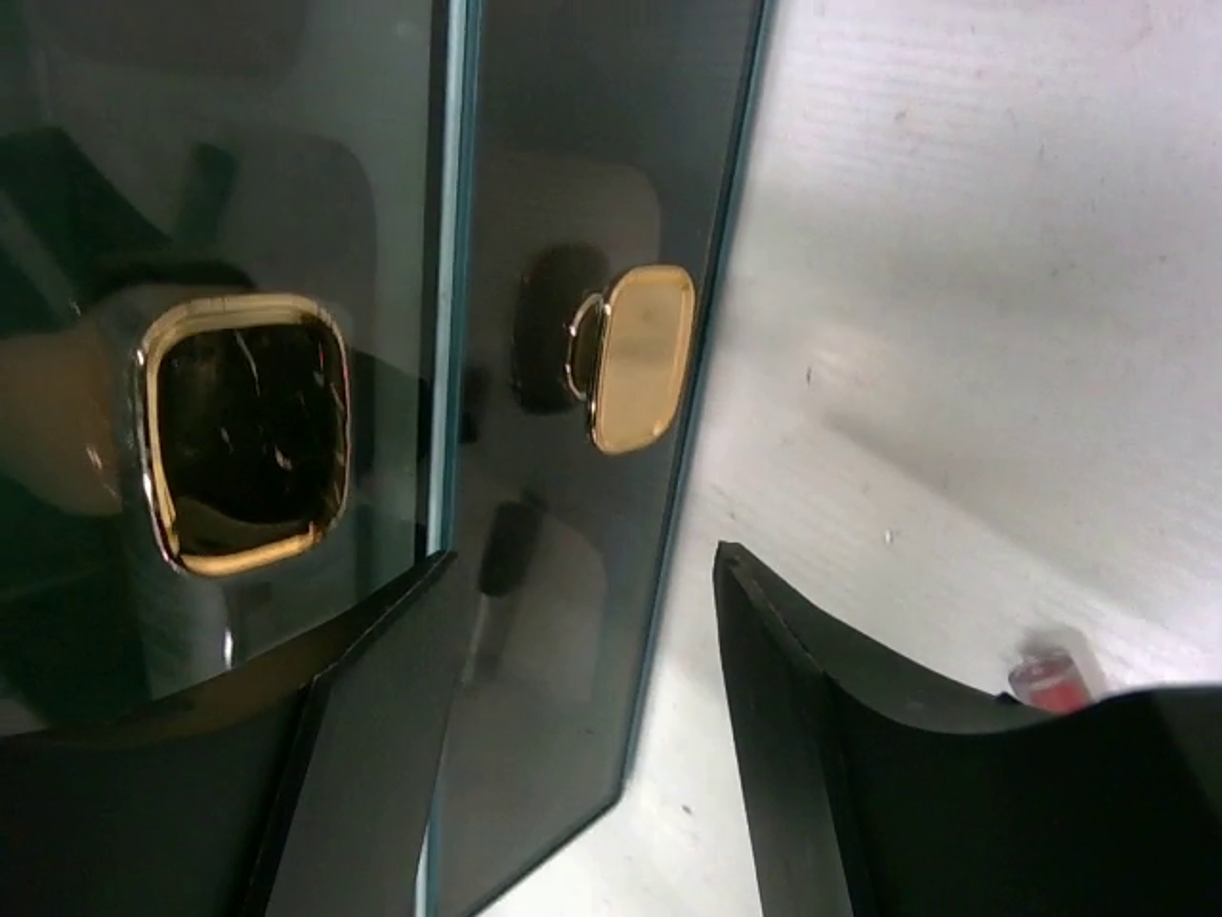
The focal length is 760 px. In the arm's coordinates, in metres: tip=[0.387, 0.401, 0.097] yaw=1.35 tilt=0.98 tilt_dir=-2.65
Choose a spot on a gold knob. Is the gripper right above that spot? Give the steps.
Gold knob: at (640, 360)
Going straight down, the gripper lands at: (769, 503)
Gap right in the image ~ -0.009 m
Gap up in the image ~ 0.038 m
Image right, in the arm's axes = (cos(yaw), sin(yaw)) = (cos(1.35), sin(1.35)) = (0.219, 0.976)
Image up, in the arm's axes = (-sin(yaw), cos(yaw)) = (-0.976, 0.219)
Move = gap right * image right + gap up * image up = -0.009 * (0.219, 0.976) + 0.038 * (-0.976, 0.219) = (-0.039, 0.000) m
Goal = tip + move = (0.387, 0.401) + (-0.039, 0.000) = (0.348, 0.401) m
Length of the move = sqrt((-0.039)**2 + 0.000**2) = 0.039 m
Lined up (within 0.02 m)? 0.039 >= 0.02, so no
